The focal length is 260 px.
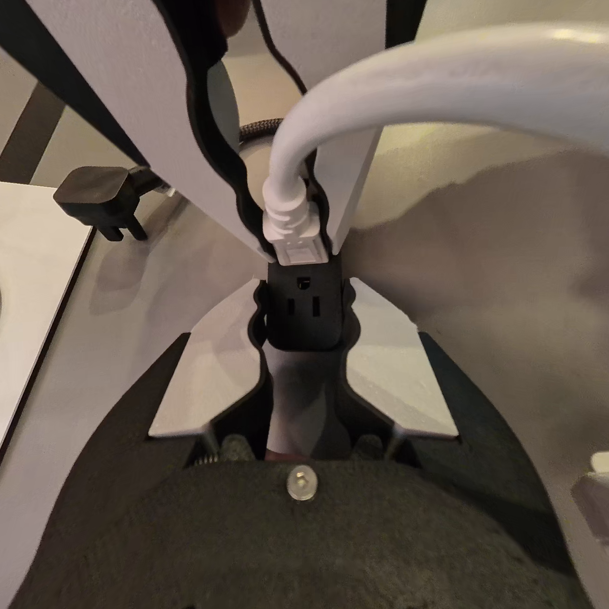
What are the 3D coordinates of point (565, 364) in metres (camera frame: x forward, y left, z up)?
(0.124, -0.126, -0.029)

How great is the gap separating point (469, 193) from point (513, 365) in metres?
0.099

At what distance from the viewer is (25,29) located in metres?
0.052

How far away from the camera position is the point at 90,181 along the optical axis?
14.5cm

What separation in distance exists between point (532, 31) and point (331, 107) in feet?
0.081

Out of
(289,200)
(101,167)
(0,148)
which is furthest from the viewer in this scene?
(0,148)

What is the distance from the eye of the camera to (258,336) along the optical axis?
0.332 feet

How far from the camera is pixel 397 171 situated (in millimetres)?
162

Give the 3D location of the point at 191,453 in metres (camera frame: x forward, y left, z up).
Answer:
(0.057, 0.025, -0.033)

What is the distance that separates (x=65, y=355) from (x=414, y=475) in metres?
0.217

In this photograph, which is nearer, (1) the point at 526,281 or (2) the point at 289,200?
(2) the point at 289,200

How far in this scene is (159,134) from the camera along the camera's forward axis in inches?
2.74

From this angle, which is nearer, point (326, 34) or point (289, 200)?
point (326, 34)

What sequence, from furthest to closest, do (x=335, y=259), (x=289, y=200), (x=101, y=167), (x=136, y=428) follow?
(x=101, y=167)
(x=335, y=259)
(x=289, y=200)
(x=136, y=428)

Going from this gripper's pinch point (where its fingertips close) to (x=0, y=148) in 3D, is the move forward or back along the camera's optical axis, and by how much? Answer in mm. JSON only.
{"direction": "forward", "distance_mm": 86}

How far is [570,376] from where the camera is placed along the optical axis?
0.122 m

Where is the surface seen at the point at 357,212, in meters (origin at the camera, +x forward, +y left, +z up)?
(0.160, -0.033, 0.057)

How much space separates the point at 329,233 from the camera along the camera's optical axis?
10.3 cm

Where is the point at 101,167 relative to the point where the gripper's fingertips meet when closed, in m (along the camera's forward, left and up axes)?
(0.008, 0.120, 0.069)

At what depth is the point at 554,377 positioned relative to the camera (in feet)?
0.405

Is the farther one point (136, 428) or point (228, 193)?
point (228, 193)

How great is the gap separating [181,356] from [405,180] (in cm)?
15.9

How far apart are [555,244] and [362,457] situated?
16.0 centimetres

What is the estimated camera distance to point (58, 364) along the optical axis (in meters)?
0.169

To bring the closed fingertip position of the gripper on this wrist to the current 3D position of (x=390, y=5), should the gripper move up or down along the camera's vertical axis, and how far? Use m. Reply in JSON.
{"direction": "up", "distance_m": 0.049}

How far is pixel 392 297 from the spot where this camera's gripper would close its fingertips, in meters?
0.050
